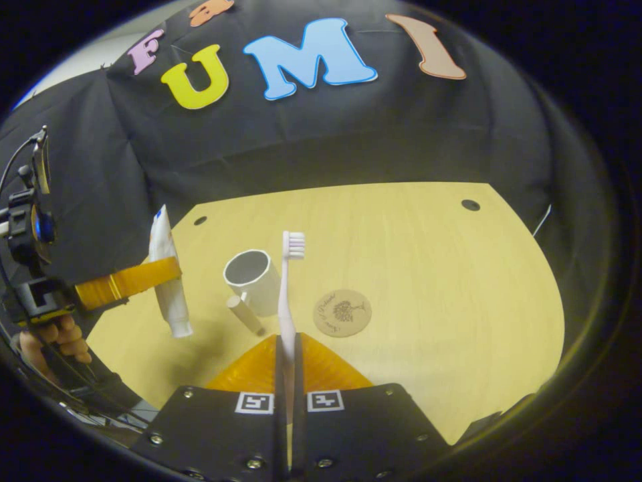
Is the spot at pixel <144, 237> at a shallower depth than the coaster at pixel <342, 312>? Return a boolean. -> False
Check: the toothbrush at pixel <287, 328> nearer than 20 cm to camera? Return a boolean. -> True
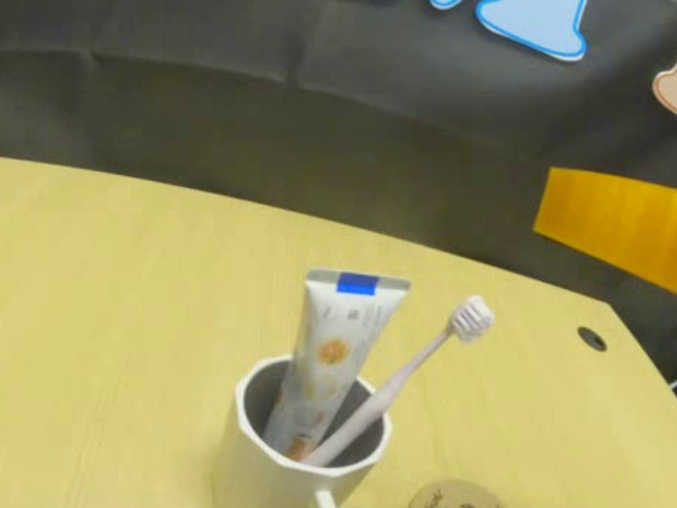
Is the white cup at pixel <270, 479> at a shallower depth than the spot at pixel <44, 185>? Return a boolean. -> True
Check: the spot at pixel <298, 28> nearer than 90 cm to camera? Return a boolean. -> True
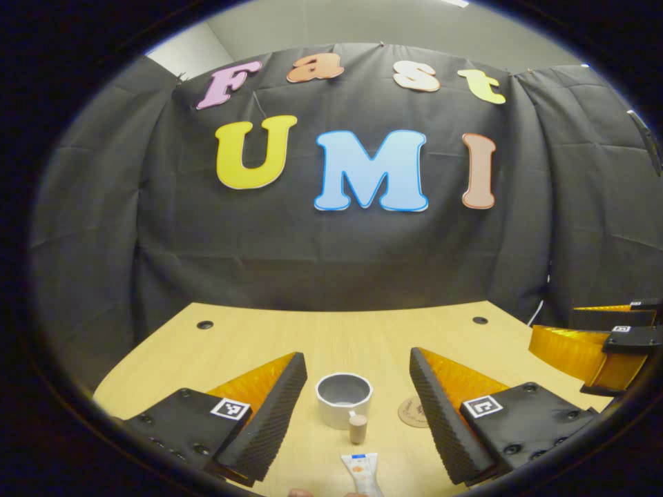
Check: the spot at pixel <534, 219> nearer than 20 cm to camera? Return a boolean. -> False
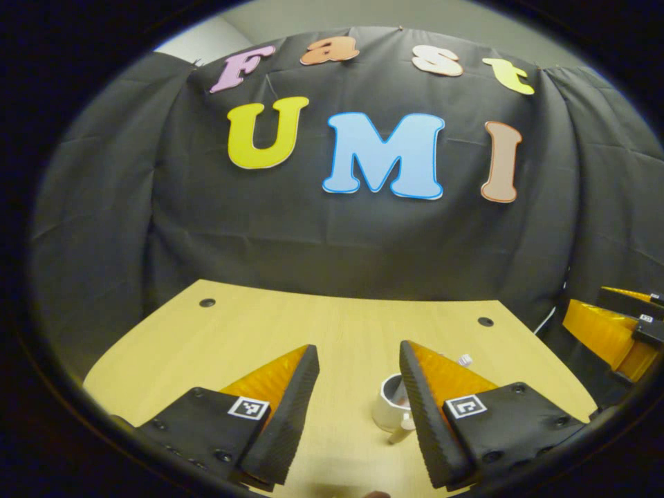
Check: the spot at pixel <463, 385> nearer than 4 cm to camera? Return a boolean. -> False
